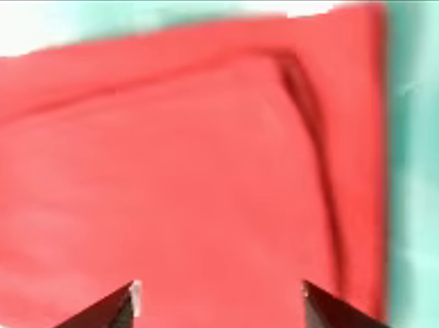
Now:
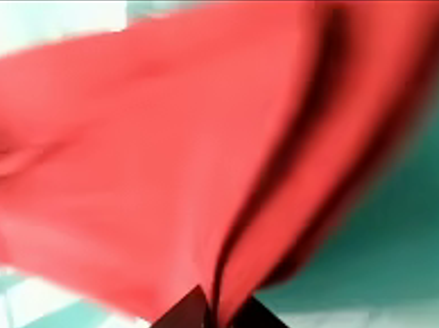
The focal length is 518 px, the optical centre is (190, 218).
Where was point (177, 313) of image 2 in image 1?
on the gripper
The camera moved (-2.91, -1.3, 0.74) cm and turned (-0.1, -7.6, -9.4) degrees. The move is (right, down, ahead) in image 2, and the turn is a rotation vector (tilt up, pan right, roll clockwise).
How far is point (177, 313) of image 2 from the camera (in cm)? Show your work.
In image 1: it moves with the camera, so can't triangulate
Depth ≈ 13.9 cm
